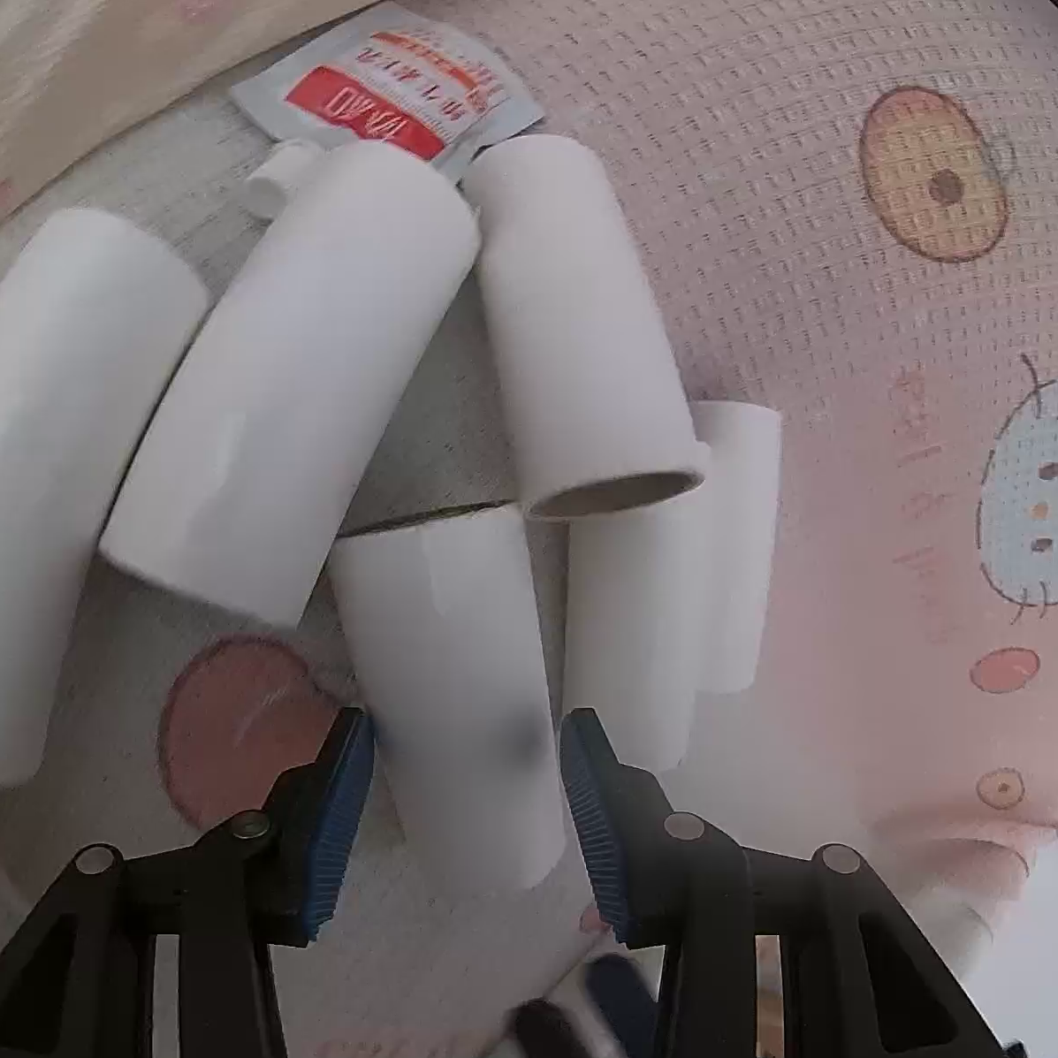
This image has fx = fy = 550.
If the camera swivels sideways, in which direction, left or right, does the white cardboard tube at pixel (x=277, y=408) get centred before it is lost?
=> left
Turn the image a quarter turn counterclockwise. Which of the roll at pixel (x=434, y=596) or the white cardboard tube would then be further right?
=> the roll
